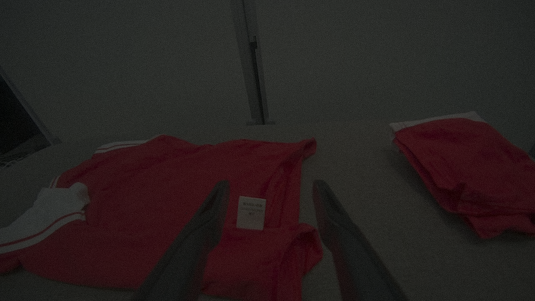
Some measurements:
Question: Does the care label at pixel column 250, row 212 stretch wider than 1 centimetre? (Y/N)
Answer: Y

